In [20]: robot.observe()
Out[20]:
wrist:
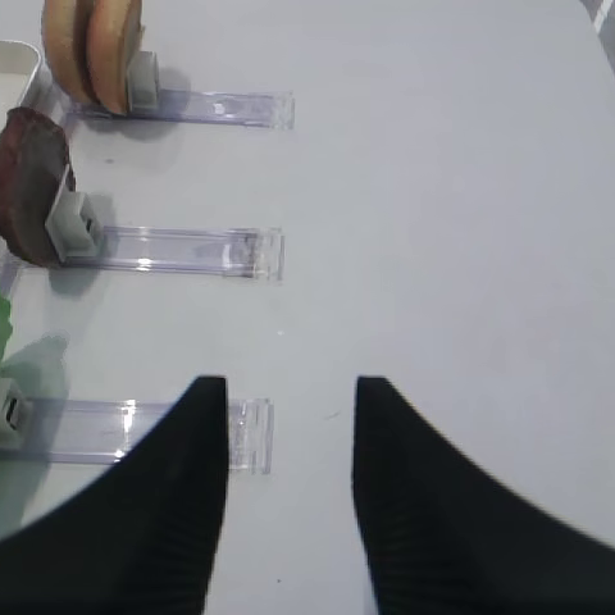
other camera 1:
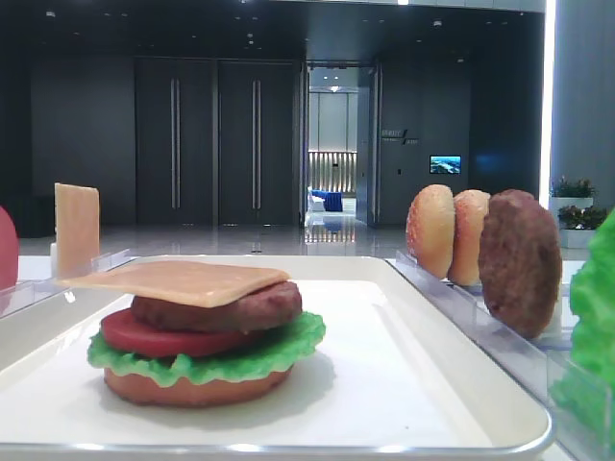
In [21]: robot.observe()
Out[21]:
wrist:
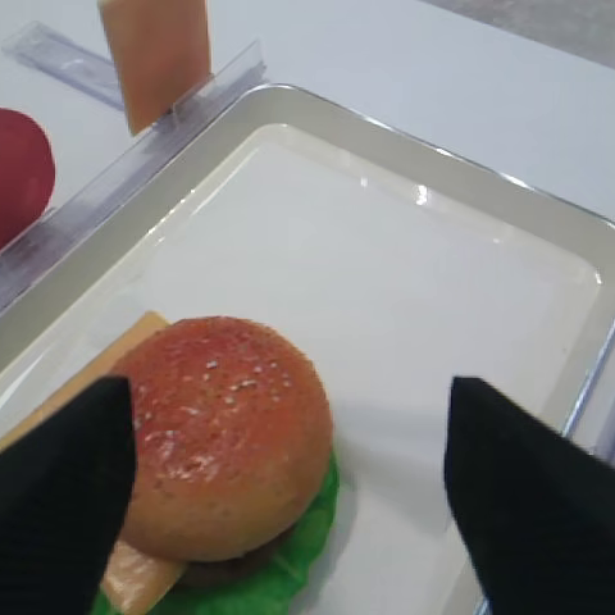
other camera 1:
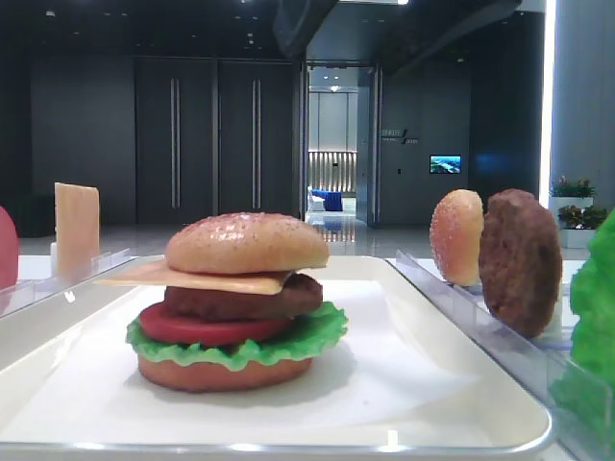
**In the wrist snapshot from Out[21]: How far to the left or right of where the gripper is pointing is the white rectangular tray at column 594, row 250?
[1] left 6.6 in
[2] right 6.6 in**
[2]

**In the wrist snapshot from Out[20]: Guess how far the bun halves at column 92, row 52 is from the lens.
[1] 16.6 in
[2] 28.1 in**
[1]

